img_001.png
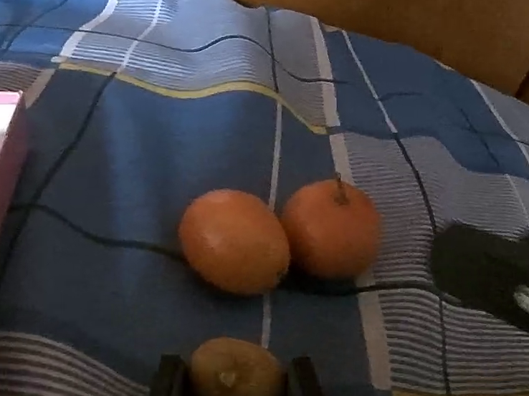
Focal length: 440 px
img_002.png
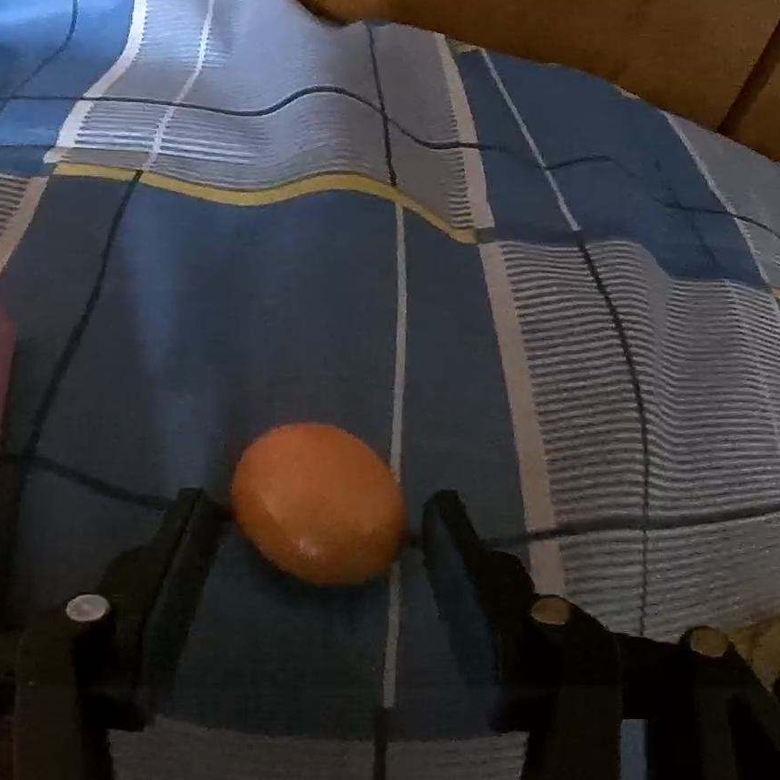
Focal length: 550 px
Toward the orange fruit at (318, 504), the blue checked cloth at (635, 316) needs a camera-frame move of 4.5 inches to the left, 1.7 inches down and 2.6 inches back.
